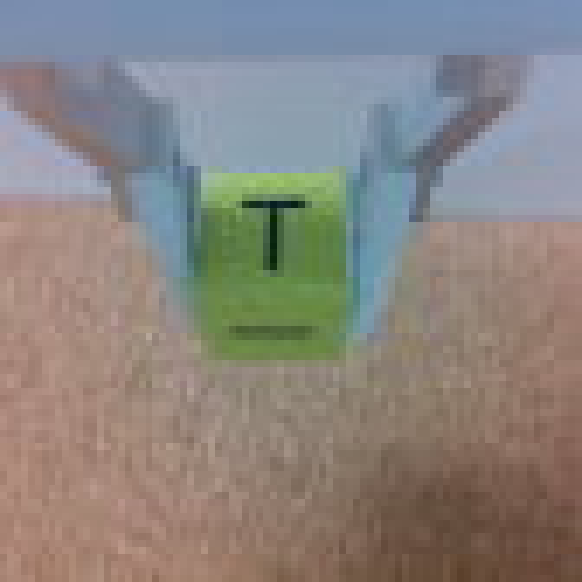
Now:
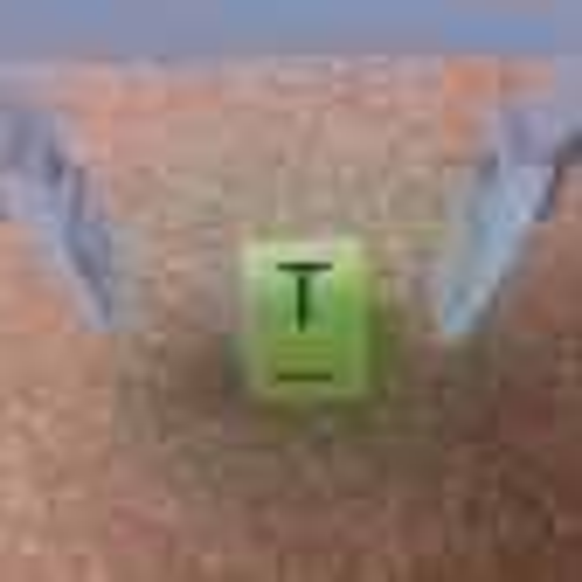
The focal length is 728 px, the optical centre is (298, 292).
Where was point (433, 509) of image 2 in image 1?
out of view
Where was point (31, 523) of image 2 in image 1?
out of view
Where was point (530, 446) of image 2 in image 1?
out of view
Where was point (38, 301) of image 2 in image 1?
[49, 487]
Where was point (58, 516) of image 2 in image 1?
out of view
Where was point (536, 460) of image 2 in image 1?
out of view
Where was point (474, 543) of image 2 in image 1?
out of view
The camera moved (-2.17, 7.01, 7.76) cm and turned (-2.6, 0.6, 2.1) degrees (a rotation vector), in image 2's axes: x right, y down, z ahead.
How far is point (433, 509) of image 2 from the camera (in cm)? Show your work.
Same point in image 1: out of view, so can't triangulate
Depth ≈ 19.7 cm
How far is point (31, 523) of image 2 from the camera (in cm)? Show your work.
Same point in image 1: out of view, so can't triangulate
Depth ≈ 20.0 cm
